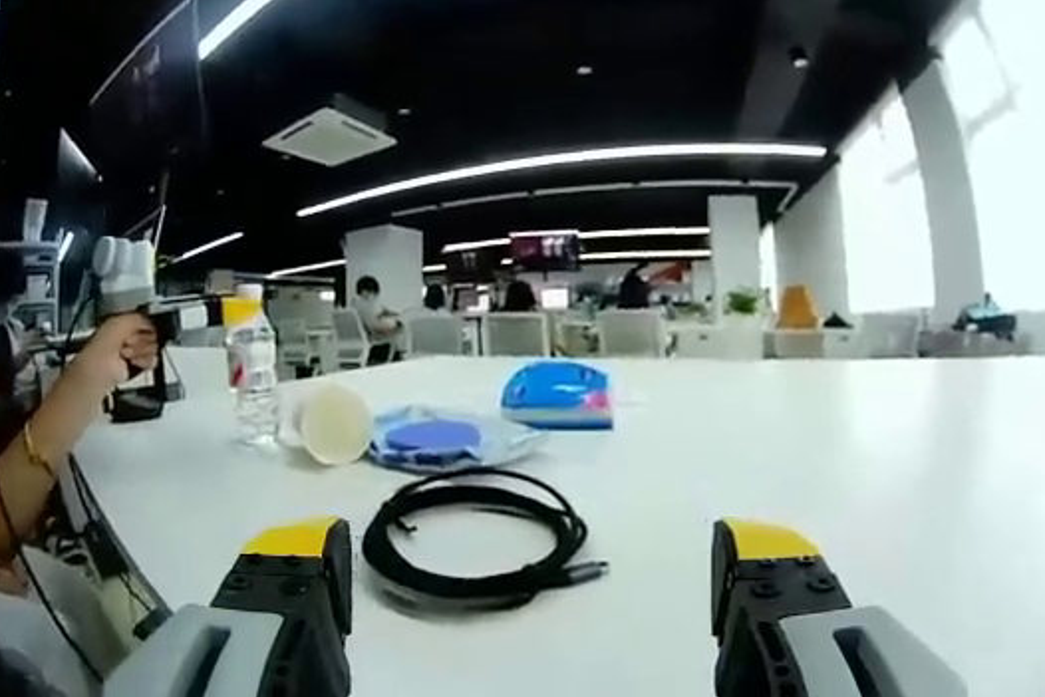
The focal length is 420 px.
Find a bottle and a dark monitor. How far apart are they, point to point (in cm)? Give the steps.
Bottle: at (249, 340), depth ~ 37.1 cm
Dark monitor: at (535, 251), depth ~ 398.3 cm
Offset in the image plane ~ 94.4 cm
Depth offset = 398.3 - 37.1 = 361.2 cm
Straight-line distance = sqrt(offset in the image plane**2 + depth offset**2) = sqrt(94.4**2 + 361.2**2) = 373.3 cm
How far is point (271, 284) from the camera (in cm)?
473.2
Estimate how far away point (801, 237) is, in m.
3.789
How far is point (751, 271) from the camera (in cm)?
442.6
